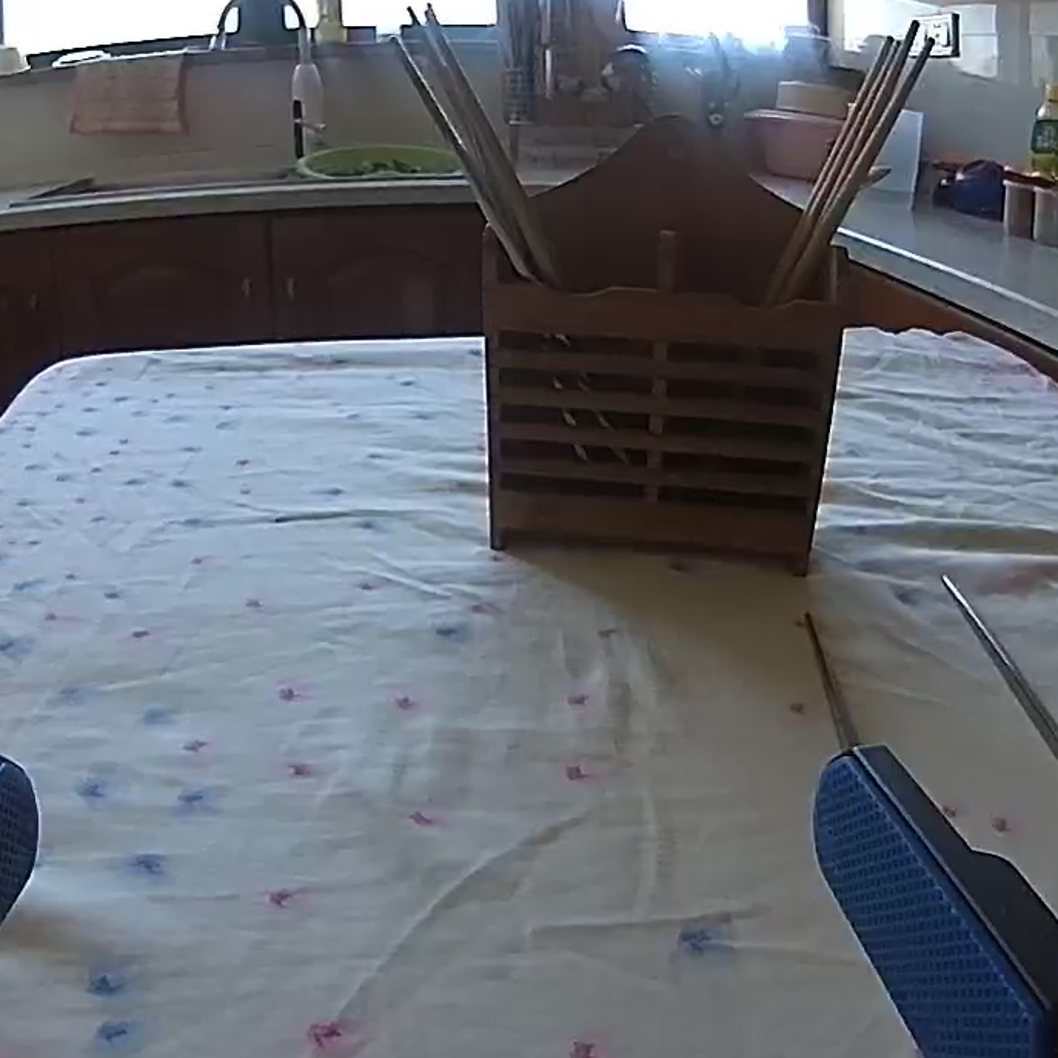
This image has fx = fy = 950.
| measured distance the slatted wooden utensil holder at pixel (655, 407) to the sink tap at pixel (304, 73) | 1556 millimetres |
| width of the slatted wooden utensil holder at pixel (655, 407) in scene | 143 millimetres |
